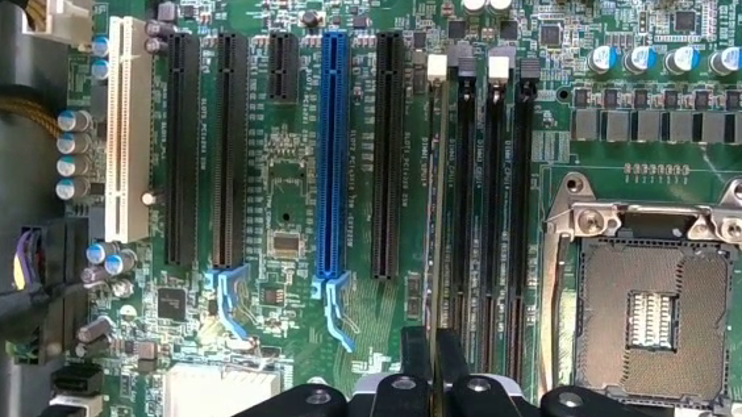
Input: Width across the empty processor socket, please. I need it in meters.
Output: 0.050 metres
Input: Estimate depth: the empty processor socket. I need it in meters.
Output: 0.183 metres
